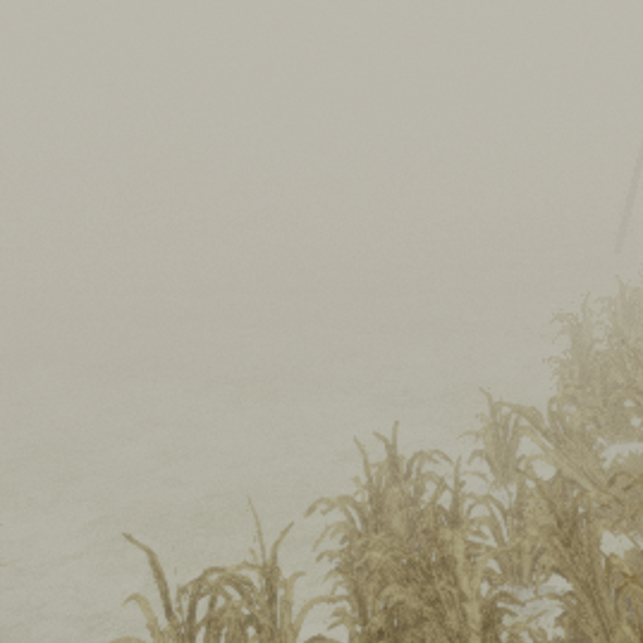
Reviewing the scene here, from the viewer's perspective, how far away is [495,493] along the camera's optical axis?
8813 millimetres

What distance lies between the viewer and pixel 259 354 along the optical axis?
21601 millimetres

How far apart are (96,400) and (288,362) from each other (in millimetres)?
4605

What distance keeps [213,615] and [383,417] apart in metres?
9.38

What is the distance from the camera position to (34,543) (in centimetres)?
1033

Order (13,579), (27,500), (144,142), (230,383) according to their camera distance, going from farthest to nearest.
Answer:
(144,142) > (230,383) > (27,500) > (13,579)

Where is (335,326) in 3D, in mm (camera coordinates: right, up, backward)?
(556, -249, -24287)

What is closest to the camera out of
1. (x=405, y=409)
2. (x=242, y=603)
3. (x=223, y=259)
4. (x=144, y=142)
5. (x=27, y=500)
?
(x=242, y=603)

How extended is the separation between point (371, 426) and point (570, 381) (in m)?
4.28

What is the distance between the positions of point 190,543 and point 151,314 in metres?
22.0

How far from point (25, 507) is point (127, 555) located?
2.90 metres

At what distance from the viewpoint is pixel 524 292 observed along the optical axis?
25.3m

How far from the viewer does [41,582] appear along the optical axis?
9.11 metres

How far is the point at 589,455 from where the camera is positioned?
736 centimetres

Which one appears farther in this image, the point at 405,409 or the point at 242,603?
the point at 405,409

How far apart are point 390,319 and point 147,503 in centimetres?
1378

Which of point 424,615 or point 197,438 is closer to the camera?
point 424,615

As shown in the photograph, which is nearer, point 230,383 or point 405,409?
point 405,409
